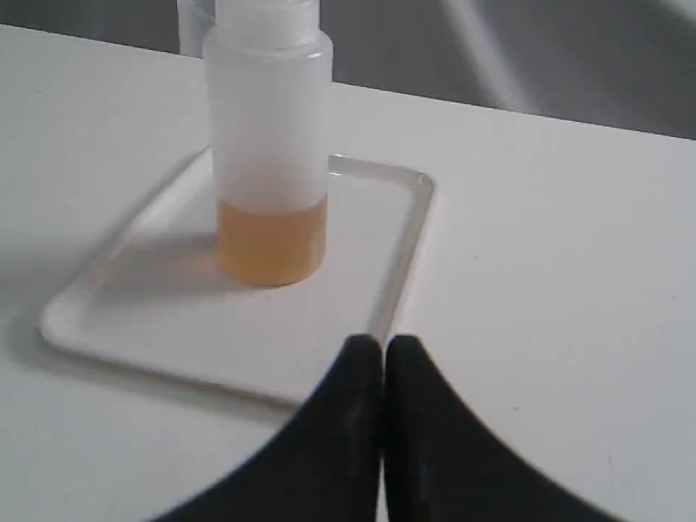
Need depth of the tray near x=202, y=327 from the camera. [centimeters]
37.8 cm, roughly.
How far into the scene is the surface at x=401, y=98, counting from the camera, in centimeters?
That's 67.4 cm.
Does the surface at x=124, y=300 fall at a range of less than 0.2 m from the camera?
No
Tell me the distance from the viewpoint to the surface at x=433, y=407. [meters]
I'd estimate 0.089 m.
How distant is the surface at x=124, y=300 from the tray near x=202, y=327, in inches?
The distance is about 2.0 in.
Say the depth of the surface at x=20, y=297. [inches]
Its depth is about 15.2 in.
